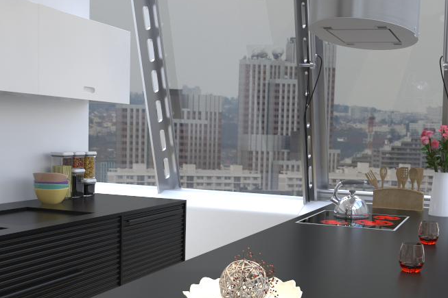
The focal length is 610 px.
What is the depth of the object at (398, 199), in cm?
431.3
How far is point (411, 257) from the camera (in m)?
2.244
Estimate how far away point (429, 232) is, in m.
2.871
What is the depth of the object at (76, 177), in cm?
421.0
